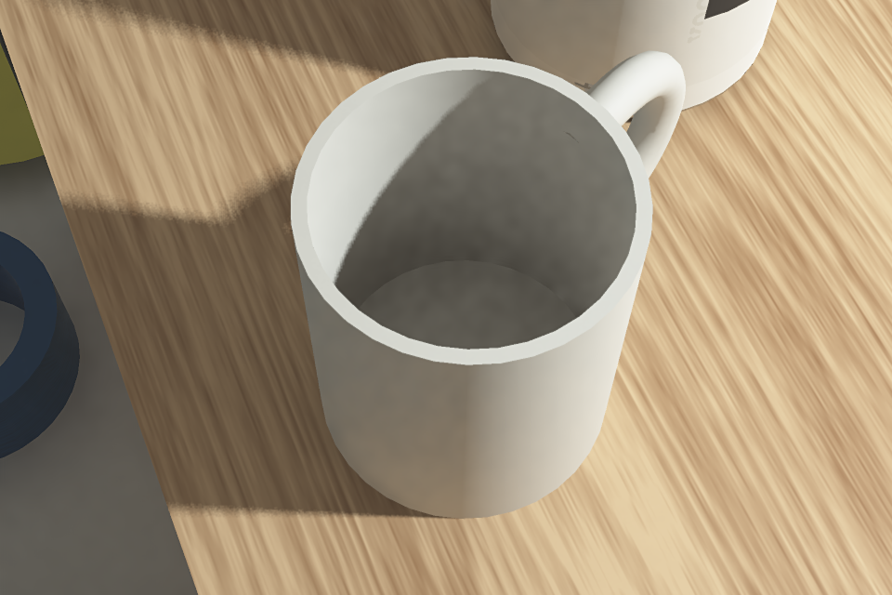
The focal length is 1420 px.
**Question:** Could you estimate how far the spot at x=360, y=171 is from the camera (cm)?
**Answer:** 29.1 cm.

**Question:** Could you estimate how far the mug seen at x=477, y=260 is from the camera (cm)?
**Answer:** 34.2 cm.

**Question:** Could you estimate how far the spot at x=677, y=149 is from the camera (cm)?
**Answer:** 36.3 cm.

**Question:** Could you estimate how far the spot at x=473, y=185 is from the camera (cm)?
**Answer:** 31.3 cm.

